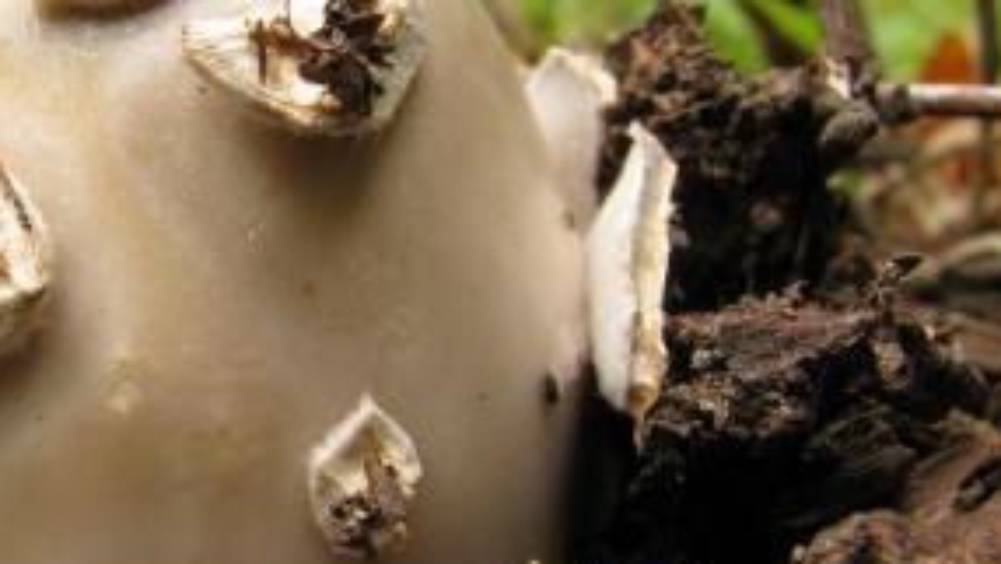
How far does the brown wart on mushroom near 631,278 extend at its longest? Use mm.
19
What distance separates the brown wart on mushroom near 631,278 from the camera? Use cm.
18.3
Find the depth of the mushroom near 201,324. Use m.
0.172
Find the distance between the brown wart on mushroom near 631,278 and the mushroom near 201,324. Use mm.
31
